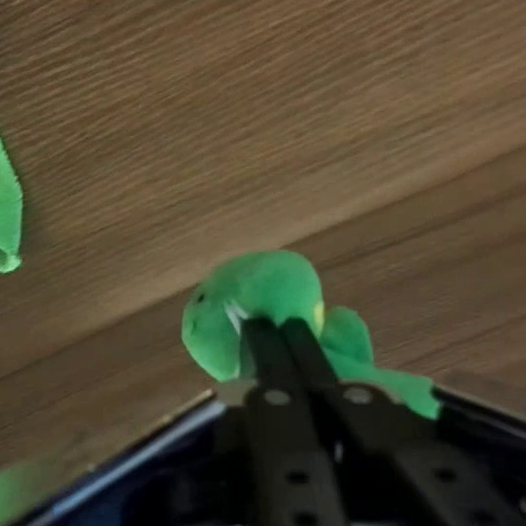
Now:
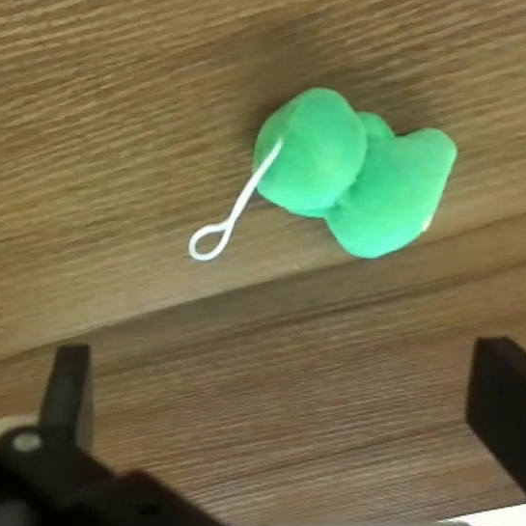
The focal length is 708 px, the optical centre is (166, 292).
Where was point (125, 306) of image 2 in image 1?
[204, 269]
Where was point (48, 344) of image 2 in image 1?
[145, 308]
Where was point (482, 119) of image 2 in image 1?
[475, 75]
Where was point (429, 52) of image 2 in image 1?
[424, 30]
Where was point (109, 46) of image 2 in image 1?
[169, 66]
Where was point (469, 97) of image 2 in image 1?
[462, 60]
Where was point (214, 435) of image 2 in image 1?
hidden
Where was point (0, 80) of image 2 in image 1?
[87, 105]
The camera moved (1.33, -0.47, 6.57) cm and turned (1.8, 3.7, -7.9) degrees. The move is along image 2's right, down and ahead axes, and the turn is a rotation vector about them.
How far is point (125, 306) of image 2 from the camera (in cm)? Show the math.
Match in image 1: (204, 269)
Lens distortion: small
Corrected for the turn = (204, 269) rotated by (-1.8, -3.7, 7.9) degrees = (160, 293)
Disparity in x = 160 - 125 = 35 px
Pixels from centre = 160 - 166 = -6 px
Depth = (focal length * move right - pixels from centre * move ahead) / disparity = (708 * 1.33 - (-6) * 6.57) / 35 = (941.64 - (-39.42)) / 35 = 981.06 / 35 = 28.0 cm
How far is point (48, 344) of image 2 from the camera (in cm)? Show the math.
Match in image 1: (145, 308)
Lens distortion: small
Corrected for the turn = (145, 308) rotated by (-1.8, -3.7, 7.9) degrees = (96, 324)
Disparity in x = 96 - 48 = 48 px
Pixels from centre = 96 - 166 = -70 px
Depth = (focal length * move right - pixels from centre * move ahead) / disparity = (708 * 1.33 - (-70) * 6.57) / 48 = (941.64 - (-459.9)) / 48 = 1401.54 / 48 = 29.2 cm
